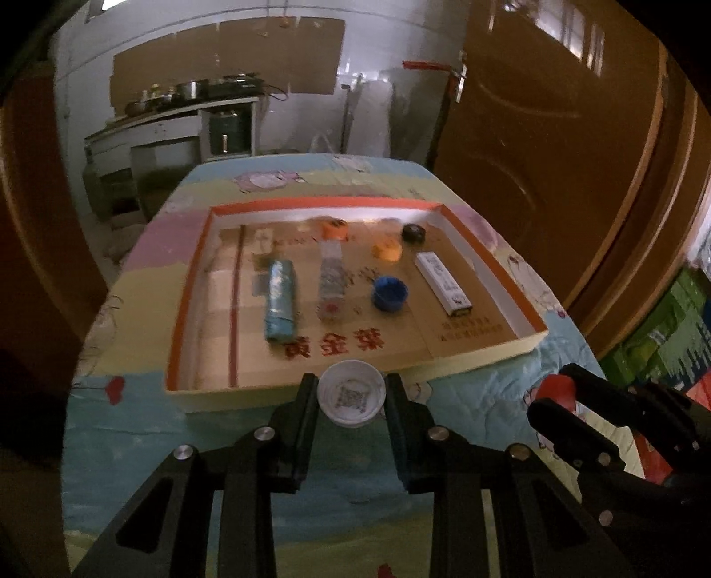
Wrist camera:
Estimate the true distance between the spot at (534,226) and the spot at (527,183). 121 mm
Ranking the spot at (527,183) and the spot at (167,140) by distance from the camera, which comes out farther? the spot at (167,140)
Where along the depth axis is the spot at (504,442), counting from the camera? 162 mm
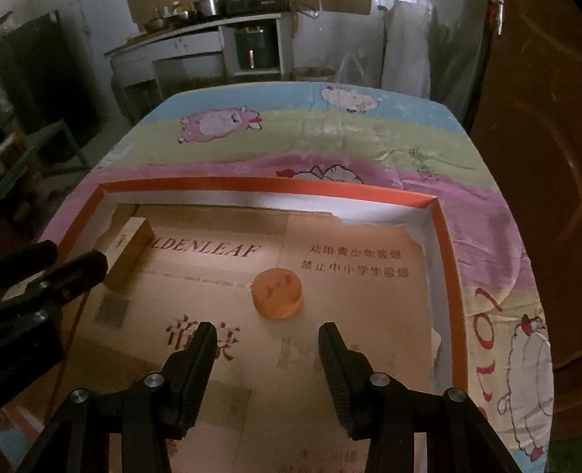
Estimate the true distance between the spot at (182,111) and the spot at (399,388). 457 mm
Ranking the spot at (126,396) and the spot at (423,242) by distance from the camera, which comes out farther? the spot at (423,242)
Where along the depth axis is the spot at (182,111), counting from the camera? 383 mm
